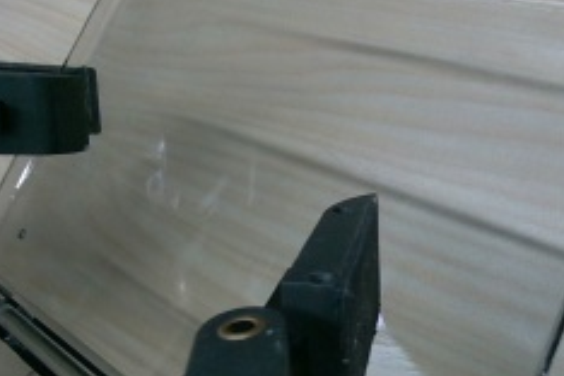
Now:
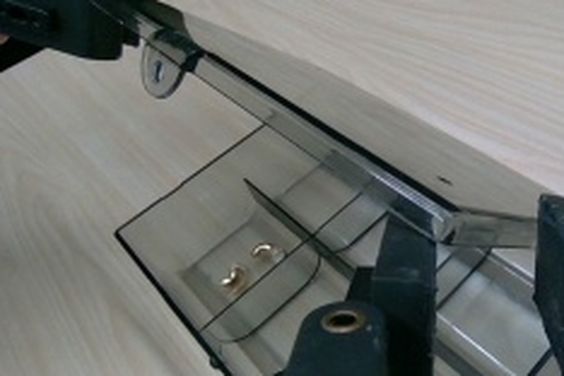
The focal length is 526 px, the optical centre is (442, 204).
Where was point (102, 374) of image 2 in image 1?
out of view
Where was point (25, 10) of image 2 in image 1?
moved
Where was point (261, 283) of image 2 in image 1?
out of view
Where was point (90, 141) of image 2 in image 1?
out of view
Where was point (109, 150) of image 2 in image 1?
out of view
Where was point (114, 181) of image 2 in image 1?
out of view
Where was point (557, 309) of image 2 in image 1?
on the gripper
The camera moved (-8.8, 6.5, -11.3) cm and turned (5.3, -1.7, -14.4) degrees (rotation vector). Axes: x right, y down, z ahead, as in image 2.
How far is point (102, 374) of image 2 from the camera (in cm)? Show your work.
Match in image 1: out of view, so can't triangulate
Depth by eye ≈ 24.1 cm
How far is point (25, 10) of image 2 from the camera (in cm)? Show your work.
Match in image 1: it moved, so can't triangulate
Depth by eye ≈ 17.5 cm
